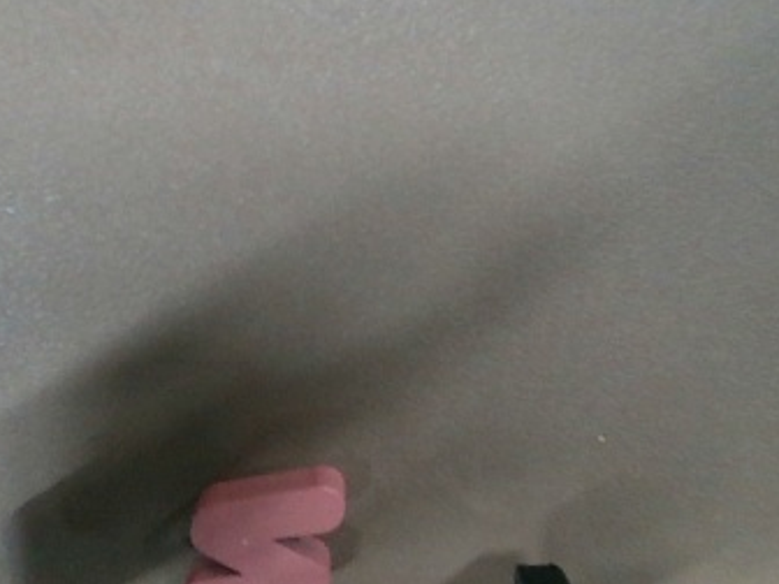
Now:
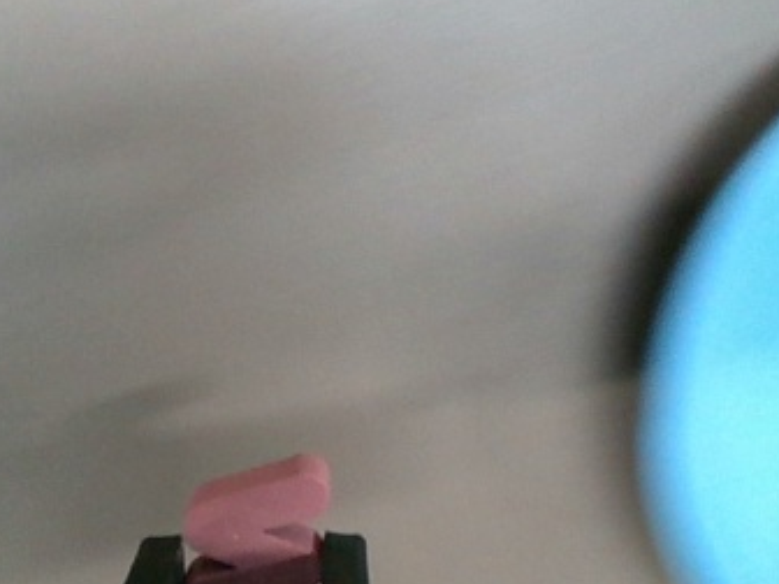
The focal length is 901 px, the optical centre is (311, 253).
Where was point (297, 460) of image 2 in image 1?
moved
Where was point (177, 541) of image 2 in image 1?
on the gripper
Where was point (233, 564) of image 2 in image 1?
moved
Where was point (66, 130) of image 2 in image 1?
out of view
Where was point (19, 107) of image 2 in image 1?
out of view
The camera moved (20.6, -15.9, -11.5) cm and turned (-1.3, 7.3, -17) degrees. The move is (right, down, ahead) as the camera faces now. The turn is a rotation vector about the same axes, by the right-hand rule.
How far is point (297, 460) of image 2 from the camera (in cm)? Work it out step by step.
Match in image 1: it moved, so can't triangulate
Depth by eye ≈ 15.4 cm
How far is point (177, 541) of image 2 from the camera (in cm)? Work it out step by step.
Match in image 1: it moves with the camera, so can't triangulate
Depth by eye ≈ 15.6 cm
